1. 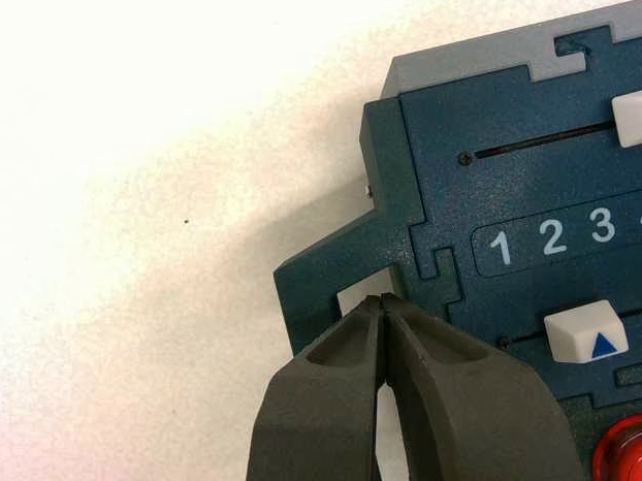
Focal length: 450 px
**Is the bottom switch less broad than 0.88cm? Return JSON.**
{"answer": false}

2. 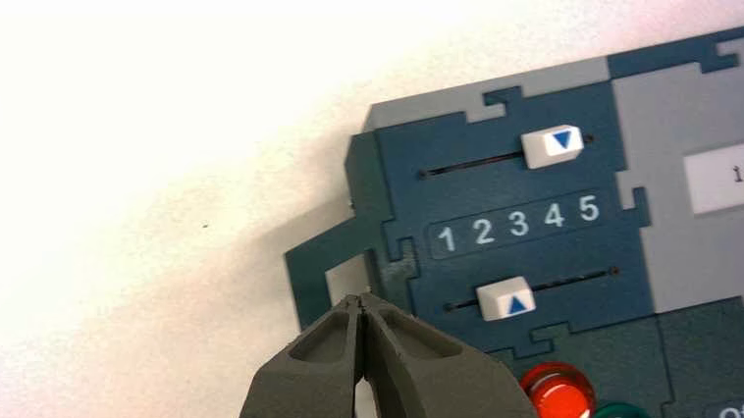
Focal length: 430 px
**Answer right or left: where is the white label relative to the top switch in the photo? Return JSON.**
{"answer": "right"}

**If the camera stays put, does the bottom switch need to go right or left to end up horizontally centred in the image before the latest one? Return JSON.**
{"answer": "left"}

